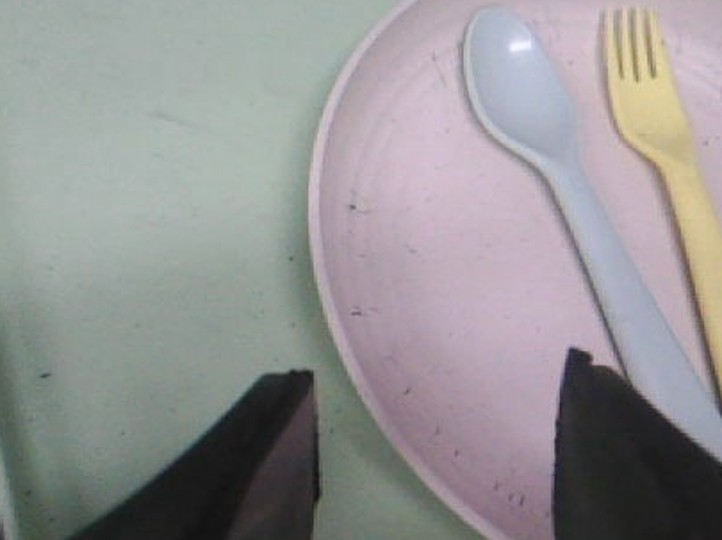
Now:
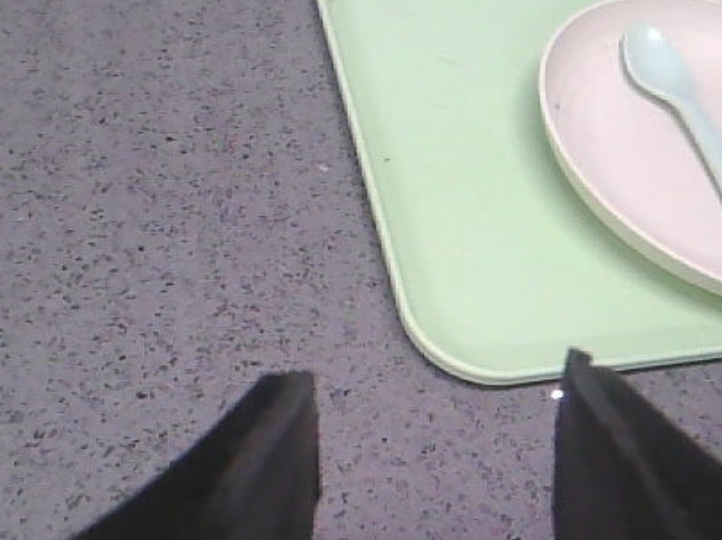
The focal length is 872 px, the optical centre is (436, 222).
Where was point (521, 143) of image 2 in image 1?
[295, 282]
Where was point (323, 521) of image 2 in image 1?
out of view
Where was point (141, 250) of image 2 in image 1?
out of view
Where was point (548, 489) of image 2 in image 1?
out of view
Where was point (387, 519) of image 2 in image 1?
out of view
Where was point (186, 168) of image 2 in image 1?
out of view
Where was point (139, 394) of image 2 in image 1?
out of view
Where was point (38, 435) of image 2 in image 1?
out of view
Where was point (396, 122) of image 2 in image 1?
[64, 278]
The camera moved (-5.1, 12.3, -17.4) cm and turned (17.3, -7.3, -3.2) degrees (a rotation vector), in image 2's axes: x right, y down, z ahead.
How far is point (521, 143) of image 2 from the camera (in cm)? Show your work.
Match in image 1: (295, 282)
Lens distortion: small
Without the rotation = (295, 282) rotated by (-17.3, 7.3, 3.2) degrees = (391, 553)
Disparity in y = 553 - 143 = 410 px
Pixels from centre = 553 - 222 = 331 px
Depth = (focal length * move down - pixels from centre * move ahead) / disparity = (872 * 12.3 - 331 * (-17.4)) / 410 = (10725.6 - (-5759.4)) / 410 = 16485 / 410 = 40.2 cm
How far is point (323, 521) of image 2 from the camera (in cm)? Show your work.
Match in image 1: out of view, so can't triangulate
Estimated depth ~ 27.4 cm
